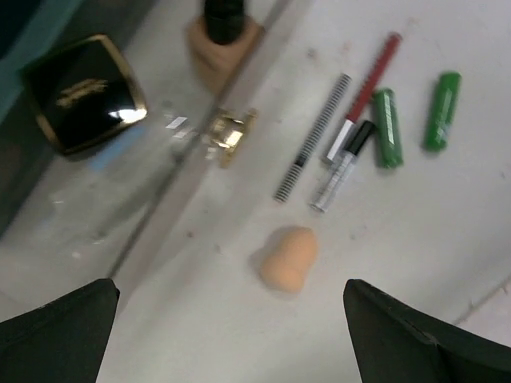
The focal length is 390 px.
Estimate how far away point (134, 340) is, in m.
0.339
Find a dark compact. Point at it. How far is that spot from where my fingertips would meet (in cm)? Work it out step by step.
Where the fingertips would meet: at (235, 288), depth ~ 14.9 cm
Dark compact: at (86, 97), depth ~ 24.3 cm
Ahead = object depth - fingertip depth = 24.3 - 14.9 = 9.4 cm
Right of the fingertips ~ -9.7 cm
Down from the fingertips ~ -10.9 cm
Distance = sqrt(ahead**2 + right**2 + down**2) = sqrt(9.4**2 + (-9.7)**2 + (-10.9)**2) = 17.4 cm
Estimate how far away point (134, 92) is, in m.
0.246
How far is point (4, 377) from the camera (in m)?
0.079
